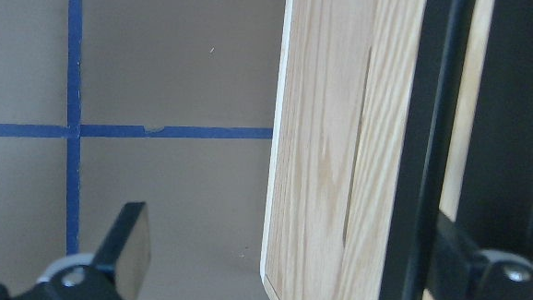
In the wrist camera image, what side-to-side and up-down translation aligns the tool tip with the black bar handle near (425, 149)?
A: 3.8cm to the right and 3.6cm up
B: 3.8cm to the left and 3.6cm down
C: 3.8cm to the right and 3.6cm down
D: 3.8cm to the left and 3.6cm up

A

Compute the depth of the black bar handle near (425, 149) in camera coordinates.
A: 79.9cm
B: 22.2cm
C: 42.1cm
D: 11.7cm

D

